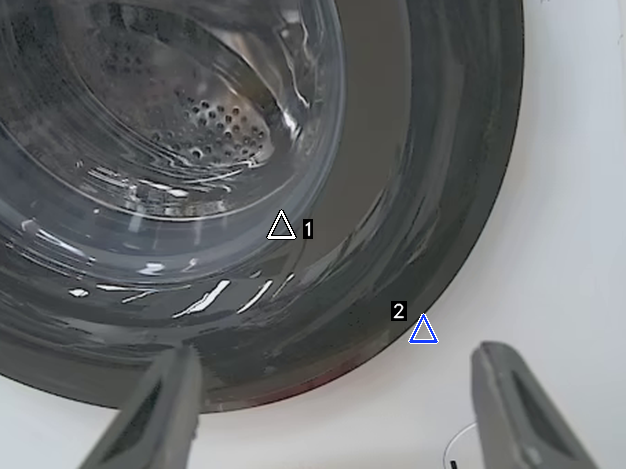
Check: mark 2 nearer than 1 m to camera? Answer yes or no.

yes

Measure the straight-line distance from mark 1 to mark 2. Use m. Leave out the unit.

0.143

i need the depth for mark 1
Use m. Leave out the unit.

0.445

